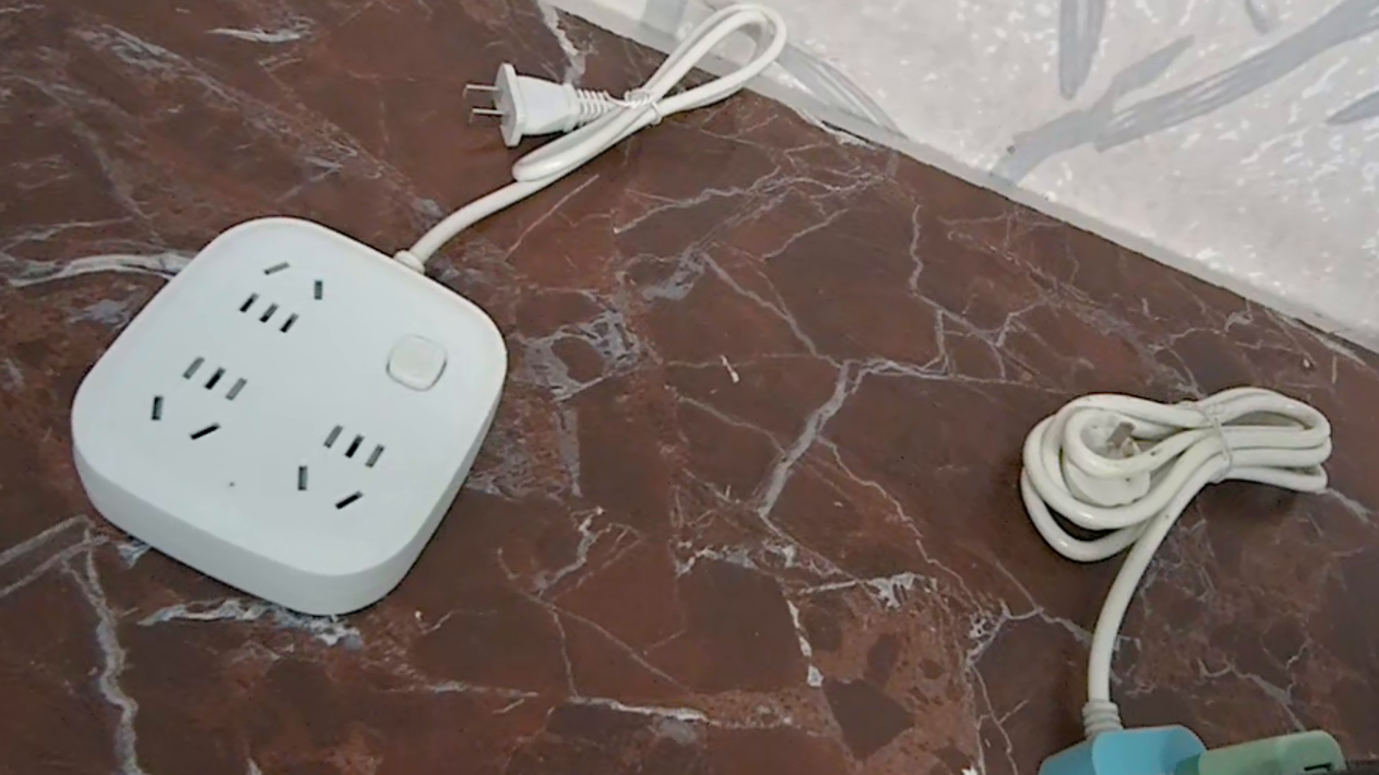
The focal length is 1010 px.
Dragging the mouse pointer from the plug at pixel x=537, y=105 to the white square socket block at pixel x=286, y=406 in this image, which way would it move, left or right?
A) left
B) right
A)
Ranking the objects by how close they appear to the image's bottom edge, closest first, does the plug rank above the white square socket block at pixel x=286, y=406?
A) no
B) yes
A)
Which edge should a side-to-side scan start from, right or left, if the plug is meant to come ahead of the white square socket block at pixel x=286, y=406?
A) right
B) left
A)
